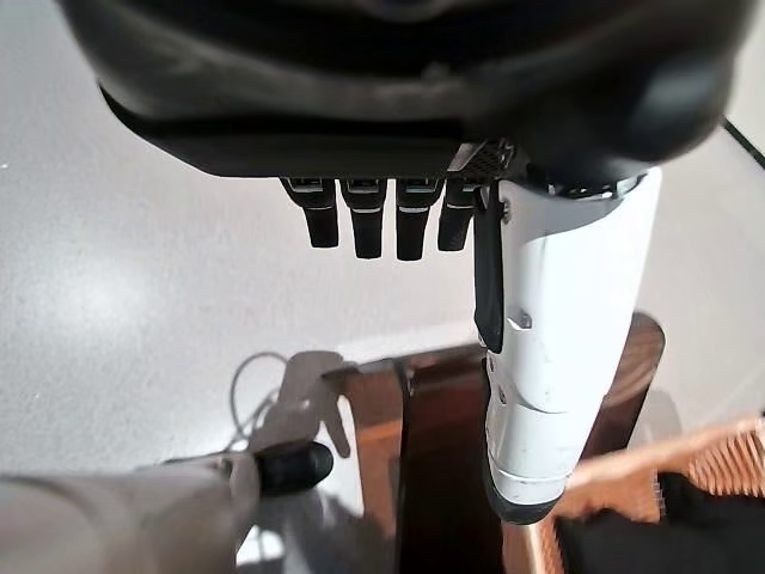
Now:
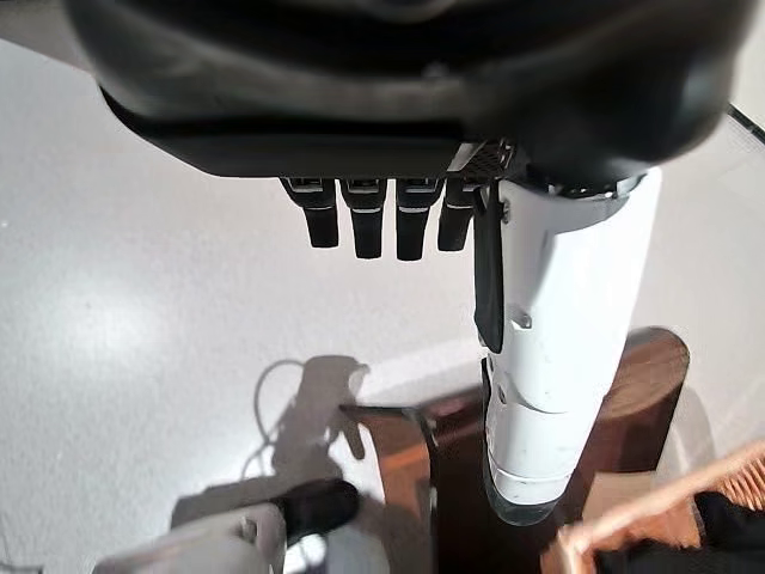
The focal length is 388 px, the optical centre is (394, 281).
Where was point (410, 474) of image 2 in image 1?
[385, 448]
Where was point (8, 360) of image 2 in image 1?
out of view
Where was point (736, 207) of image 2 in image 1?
[732, 225]
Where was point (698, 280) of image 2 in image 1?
[687, 291]
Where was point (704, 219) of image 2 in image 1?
[699, 233]
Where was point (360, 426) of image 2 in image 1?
[340, 399]
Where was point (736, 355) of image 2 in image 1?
[717, 368]
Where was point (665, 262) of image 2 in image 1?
[656, 271]
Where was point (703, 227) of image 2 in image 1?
[697, 241]
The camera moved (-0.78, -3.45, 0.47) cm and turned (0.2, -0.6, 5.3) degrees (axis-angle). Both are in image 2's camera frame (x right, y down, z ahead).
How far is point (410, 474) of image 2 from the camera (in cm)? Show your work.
Same point in image 1: (385, 448)
Lens distortion: small
Corrected for the turn = (385, 448) rotated by (-0.2, 0.6, -5.3) degrees = (405, 450)
Shift in y = 450 - 474 = -24 px
Pixels from centre = 450 - 281 = 169 px
Depth = (focal length * move down - pixels from centre * move ahead) / shift = (388 * (-3.45) - 169 * 0.47) / (-24) = (-1338.6 - 79.43) / (-24) = -1418.03 / (-24) = 59.1 cm
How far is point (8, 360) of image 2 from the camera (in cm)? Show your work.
Same point in image 1: out of view, so can't triangulate
Depth by eye ~ 54.4 cm
